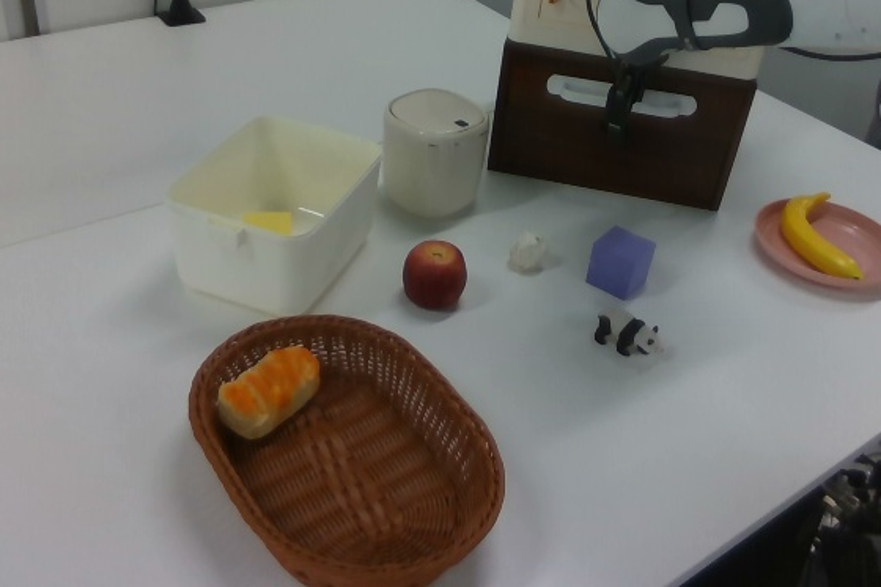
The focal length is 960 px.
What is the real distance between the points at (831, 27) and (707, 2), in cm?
11.8
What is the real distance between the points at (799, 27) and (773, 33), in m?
0.022
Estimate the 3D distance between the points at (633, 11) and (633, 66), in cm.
22.4
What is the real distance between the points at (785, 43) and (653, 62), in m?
0.336
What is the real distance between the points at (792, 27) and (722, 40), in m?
0.070
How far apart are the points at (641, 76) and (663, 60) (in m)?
0.042
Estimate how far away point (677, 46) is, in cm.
93.8
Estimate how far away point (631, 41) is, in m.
0.983
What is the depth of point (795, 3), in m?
0.818
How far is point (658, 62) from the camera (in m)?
1.178
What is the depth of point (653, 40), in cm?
96.0
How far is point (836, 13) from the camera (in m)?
0.795
